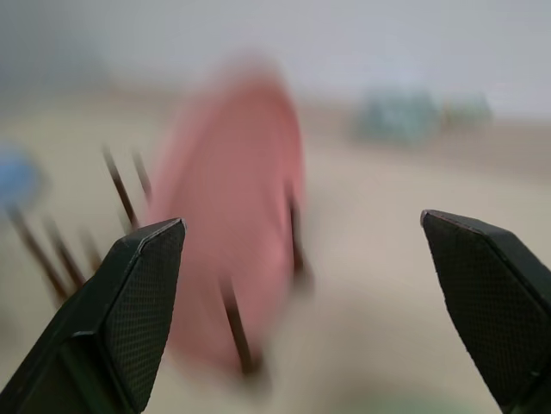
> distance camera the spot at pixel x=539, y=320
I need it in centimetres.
It's about 5.9 centimetres away.
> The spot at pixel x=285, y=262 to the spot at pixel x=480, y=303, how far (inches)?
It comes to 8.7 inches.
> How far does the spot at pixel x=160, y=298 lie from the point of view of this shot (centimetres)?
Depth: 8.1 centimetres.
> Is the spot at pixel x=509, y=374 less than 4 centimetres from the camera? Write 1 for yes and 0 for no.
0
